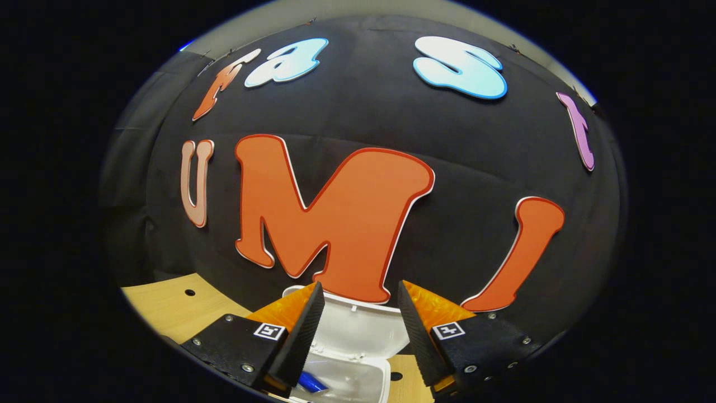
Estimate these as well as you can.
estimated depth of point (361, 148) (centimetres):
24
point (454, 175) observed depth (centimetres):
22
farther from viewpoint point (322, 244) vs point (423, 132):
point (322, 244)
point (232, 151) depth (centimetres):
28
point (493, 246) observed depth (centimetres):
22
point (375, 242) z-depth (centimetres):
25
